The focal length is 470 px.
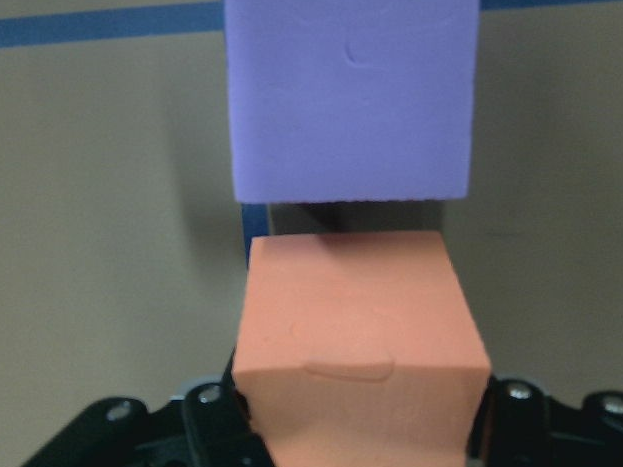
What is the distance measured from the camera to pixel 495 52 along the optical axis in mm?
165

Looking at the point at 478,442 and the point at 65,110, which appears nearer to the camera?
the point at 478,442

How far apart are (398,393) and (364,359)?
1.2 cm

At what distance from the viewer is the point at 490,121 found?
170mm

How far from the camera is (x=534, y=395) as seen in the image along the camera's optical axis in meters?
0.106

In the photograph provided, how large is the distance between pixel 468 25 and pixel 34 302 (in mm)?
190

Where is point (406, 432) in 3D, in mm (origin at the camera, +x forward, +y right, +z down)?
(120, 24, 51)

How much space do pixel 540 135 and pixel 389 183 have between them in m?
0.086

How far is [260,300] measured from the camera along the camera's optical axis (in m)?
0.129

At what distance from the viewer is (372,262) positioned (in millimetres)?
138

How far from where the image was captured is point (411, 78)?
0.111 m

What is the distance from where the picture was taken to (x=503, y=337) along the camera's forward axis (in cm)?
18.9

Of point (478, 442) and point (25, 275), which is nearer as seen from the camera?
point (478, 442)

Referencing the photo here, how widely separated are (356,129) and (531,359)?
135mm

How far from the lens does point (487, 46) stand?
164mm

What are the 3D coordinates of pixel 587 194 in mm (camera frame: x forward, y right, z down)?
(175, 104, -15)

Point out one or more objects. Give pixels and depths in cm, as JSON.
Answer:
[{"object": "orange block", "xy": [359, 334], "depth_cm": 11.9}, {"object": "purple block", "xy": [355, 93], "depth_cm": 11.2}]

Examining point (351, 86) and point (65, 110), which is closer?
point (351, 86)
